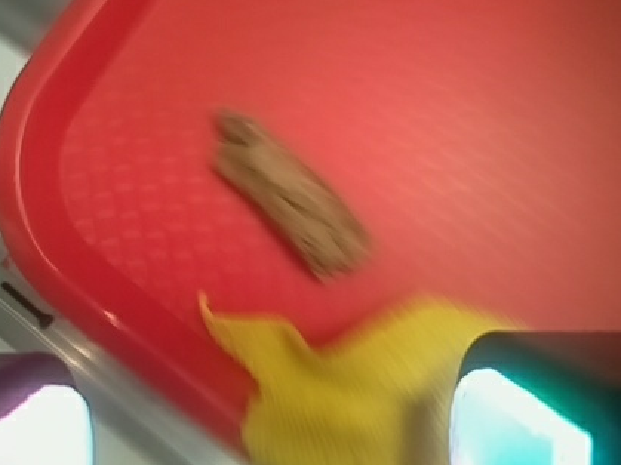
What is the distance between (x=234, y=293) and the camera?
0.179m

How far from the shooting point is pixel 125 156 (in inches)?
7.00

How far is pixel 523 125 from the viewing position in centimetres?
18.6

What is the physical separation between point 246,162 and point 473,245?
0.287ft

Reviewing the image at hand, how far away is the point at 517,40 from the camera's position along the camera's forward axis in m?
0.187

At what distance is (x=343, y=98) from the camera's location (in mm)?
184

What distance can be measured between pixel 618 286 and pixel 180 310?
0.162 meters

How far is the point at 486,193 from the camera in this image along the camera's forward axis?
0.184 metres

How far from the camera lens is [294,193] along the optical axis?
17.7cm

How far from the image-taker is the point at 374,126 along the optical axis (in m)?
0.184

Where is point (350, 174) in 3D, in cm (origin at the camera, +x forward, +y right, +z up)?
(18.3, 1.5, 2.1)

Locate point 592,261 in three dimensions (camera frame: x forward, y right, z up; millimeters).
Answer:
(187, 104, -11)

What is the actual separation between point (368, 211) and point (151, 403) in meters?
0.108

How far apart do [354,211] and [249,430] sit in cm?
8.3

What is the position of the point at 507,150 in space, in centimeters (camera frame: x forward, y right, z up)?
(18.5, 7.3, 3.0)

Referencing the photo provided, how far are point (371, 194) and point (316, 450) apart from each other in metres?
0.089

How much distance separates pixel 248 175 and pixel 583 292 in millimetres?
130

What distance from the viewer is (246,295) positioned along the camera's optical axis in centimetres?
17.9
